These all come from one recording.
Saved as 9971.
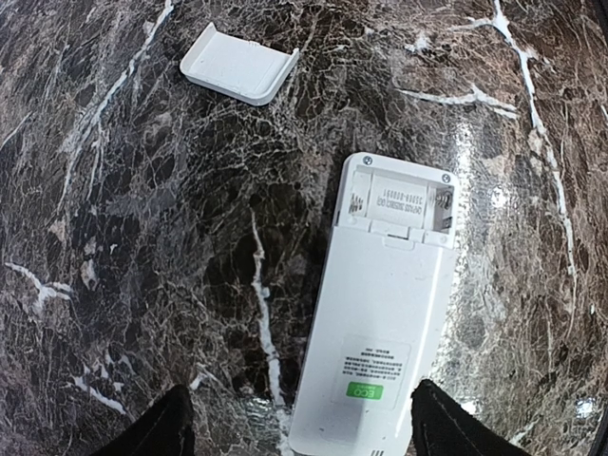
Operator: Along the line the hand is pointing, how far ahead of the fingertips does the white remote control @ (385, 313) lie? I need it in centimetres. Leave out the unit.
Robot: 3.8
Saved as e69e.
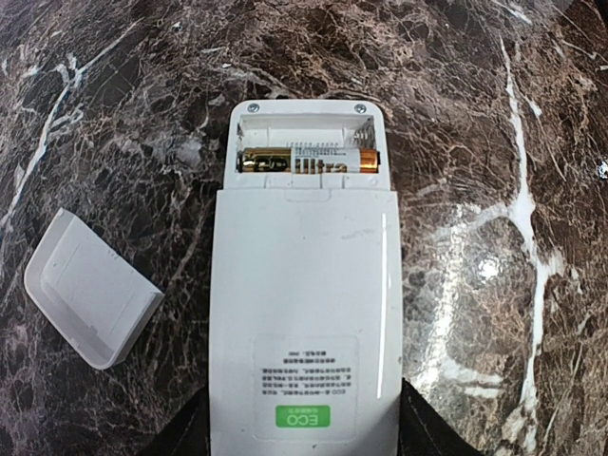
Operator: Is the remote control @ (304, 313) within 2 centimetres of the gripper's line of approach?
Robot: No
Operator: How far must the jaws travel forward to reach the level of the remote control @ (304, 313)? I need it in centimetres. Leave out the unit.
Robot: 0.6
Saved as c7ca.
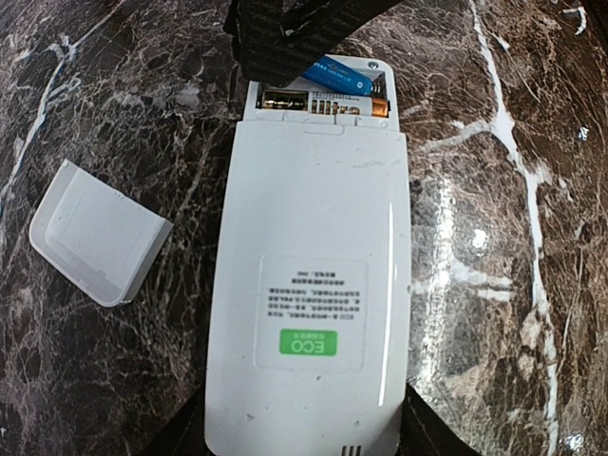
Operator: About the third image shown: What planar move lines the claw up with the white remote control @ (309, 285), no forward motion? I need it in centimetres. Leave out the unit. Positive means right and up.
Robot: (0.1, 3.8)
